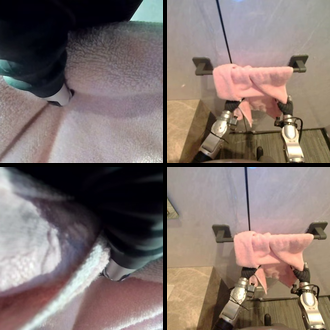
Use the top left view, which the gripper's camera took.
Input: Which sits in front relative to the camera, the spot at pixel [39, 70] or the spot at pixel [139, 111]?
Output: the spot at pixel [39, 70]
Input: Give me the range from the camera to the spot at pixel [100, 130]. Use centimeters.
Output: approx. 10 centimeters
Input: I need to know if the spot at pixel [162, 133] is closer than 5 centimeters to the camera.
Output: no
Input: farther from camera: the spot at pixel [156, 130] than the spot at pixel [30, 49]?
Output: yes
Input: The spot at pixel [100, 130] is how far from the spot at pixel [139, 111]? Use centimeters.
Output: approx. 4 centimeters
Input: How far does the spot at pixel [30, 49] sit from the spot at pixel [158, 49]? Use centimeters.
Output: approx. 10 centimeters
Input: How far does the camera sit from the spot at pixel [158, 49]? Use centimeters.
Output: approx. 9 centimeters
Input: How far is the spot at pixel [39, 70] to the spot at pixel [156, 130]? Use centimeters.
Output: approx. 12 centimeters
